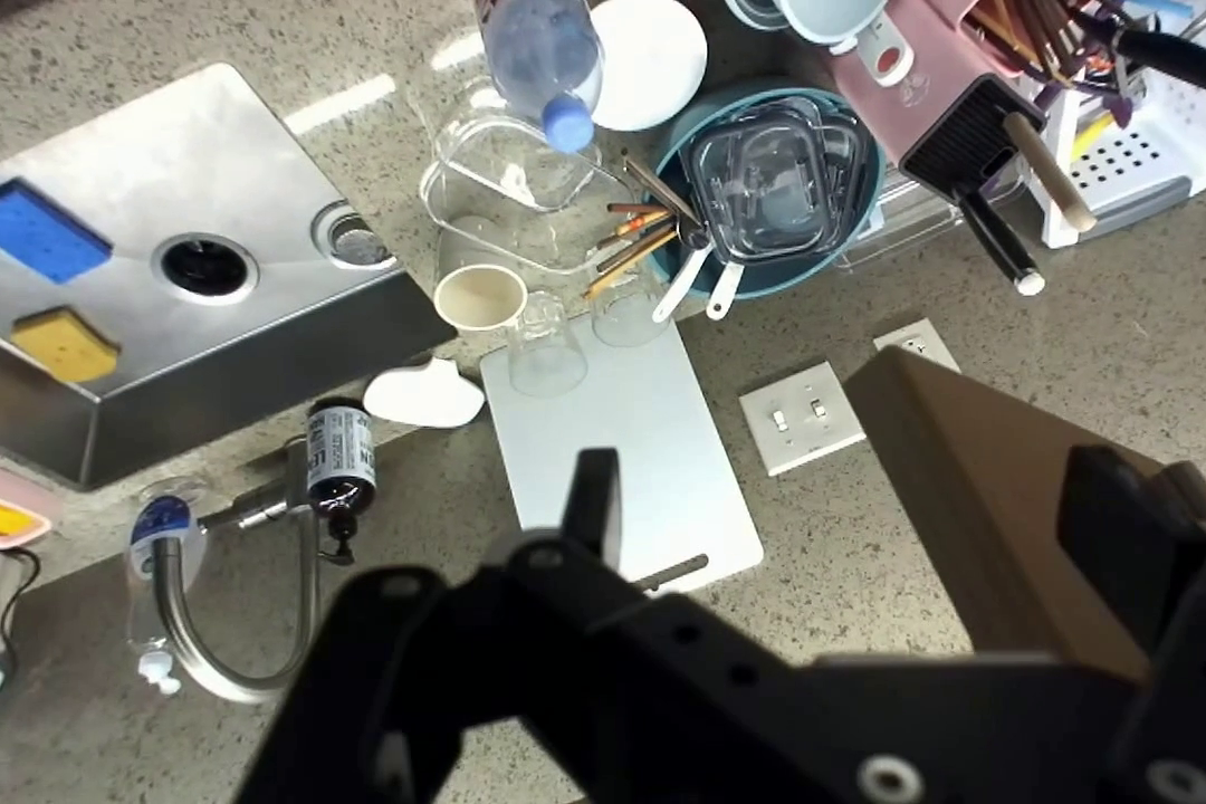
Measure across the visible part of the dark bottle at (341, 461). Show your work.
Actual span ≈ 20.1 cm
Opposite edges: (341, 398), (341, 563)
Apparent span = 563 - 398 = 165 px
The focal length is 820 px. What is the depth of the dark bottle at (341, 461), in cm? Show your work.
Depth = focal length * actual span / apparent span = 820 * 20.1 / 165 = 99.9 cm
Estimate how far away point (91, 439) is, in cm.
105.7
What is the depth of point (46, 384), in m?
1.026
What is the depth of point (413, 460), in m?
1.055
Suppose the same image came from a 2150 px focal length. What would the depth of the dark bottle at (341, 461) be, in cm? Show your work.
Depth = focal length * actual span / apparent span = 2150 * 20.1 / 165 = 261.9 cm
